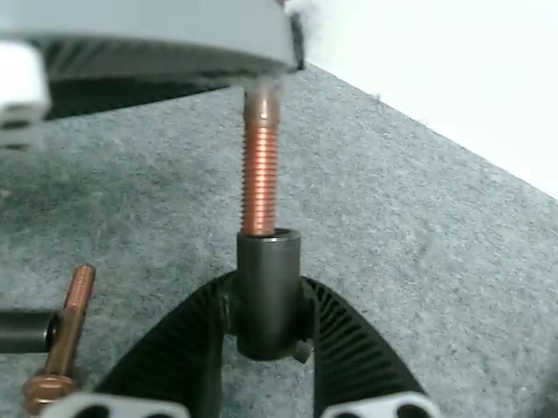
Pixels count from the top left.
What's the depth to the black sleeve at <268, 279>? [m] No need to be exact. 0.11
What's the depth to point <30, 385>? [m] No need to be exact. 0.15
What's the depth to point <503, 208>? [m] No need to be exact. 0.35
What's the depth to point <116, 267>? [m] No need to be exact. 0.22
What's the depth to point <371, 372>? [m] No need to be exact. 0.09
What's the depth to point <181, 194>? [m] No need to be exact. 0.27
